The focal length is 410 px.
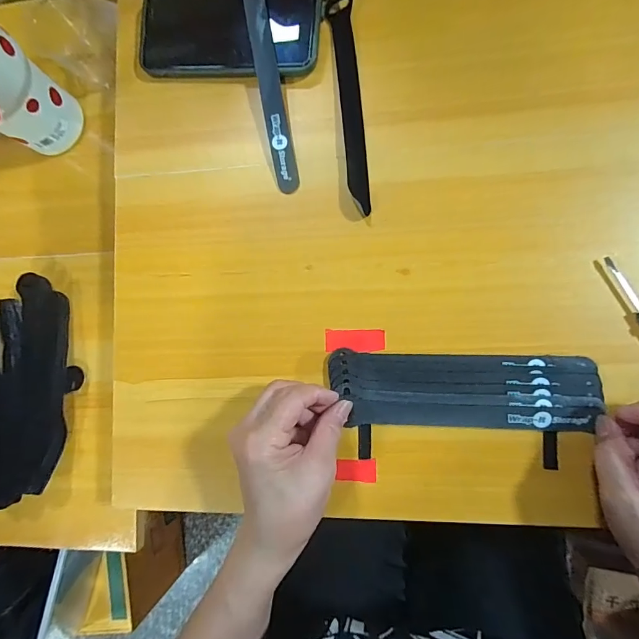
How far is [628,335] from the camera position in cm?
30.3

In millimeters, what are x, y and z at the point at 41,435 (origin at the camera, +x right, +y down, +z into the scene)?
(-264, 110, 387)

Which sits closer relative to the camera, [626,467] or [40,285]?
[626,467]

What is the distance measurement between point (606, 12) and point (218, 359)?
0.428 meters

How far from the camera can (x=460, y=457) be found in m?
0.323

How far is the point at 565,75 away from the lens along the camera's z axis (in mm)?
323

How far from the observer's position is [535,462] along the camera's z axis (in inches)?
12.11

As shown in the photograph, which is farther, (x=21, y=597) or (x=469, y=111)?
(x=21, y=597)

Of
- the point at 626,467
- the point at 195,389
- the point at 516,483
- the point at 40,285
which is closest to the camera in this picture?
the point at 626,467

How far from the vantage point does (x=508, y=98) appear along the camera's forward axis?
1.078 ft

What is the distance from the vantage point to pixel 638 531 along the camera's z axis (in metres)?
0.247

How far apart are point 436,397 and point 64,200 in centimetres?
43.0

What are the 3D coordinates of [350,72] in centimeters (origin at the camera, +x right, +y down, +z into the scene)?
(2.6, -21.1, 34.4)

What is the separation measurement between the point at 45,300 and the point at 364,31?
40.2 centimetres

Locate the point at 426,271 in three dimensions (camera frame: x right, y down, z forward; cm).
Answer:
(8.7, -3.9, 32.6)

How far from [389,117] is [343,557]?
15.84 inches

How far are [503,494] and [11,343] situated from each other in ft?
1.586

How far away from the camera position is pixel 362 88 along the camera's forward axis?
344 mm

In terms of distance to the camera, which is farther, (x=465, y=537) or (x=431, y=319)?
(x=465, y=537)

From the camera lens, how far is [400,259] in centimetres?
32.9

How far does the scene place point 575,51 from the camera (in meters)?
0.325

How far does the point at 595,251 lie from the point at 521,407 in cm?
13.1

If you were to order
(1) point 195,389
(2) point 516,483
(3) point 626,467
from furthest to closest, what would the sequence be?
(1) point 195,389
(2) point 516,483
(3) point 626,467
